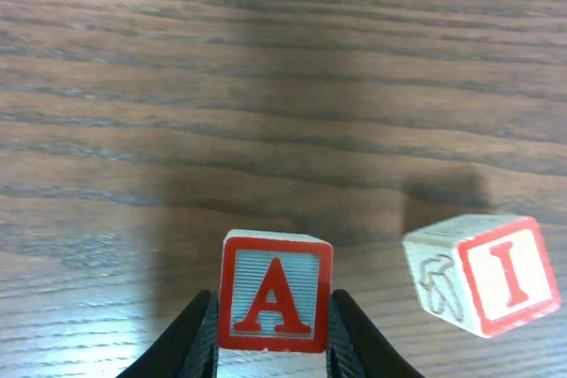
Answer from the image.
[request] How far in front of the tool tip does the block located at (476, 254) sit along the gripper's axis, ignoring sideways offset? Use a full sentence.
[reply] Along where the gripper points, the separation between its tips and the block located at (476, 254) is 0.012 m.
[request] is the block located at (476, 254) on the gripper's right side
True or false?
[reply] true
